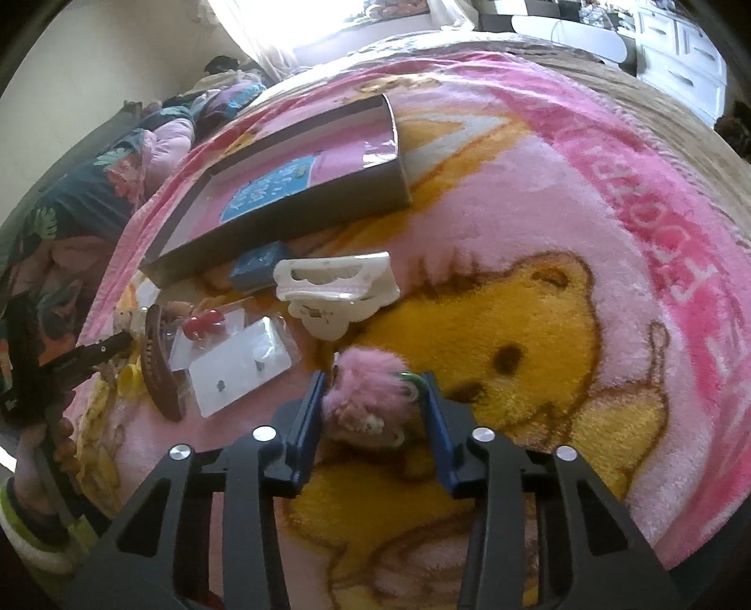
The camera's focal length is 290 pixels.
Prompt: Please say whether the fluffy pink pom-pom clip is narrow enough for gripper fingers that open to 20 mm. Yes or no?
Response: No.

Prompt: On screen, must the box at pixel (329, 170) move down or up to reach the fluffy pink pom-pom clip?
Response: Down.

Prompt: which direction in depth does the box at pixel (329, 170) travel to get to the fluffy pink pom-pom clip: farther from the camera or closer to it?
Response: Closer.

